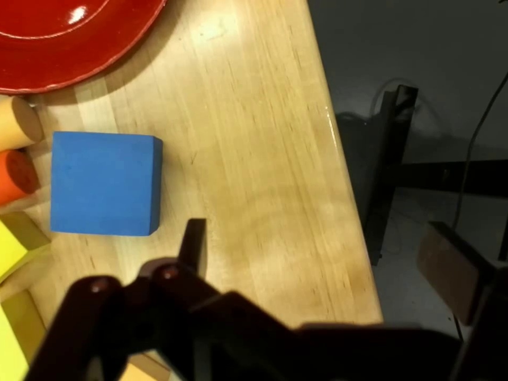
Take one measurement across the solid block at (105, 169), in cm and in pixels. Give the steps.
Actual size ≈ 7.6 cm
Edge pixels: (104, 234), (107, 133)
Size in pixels = sqrt((107 - 104)^2 + (234 - 133)^2) = 101 px
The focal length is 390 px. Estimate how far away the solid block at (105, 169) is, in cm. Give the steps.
Depth = focal length * actual size / size in pixels = 390 * 7.6 / 101 = 29.3 cm
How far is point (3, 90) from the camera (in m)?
0.302
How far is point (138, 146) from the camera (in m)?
0.290
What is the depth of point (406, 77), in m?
1.430
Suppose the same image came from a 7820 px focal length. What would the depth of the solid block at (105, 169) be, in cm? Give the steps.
Depth = focal length * actual size / size in pixels = 7820 * 7.6 / 101 = 588.4 cm
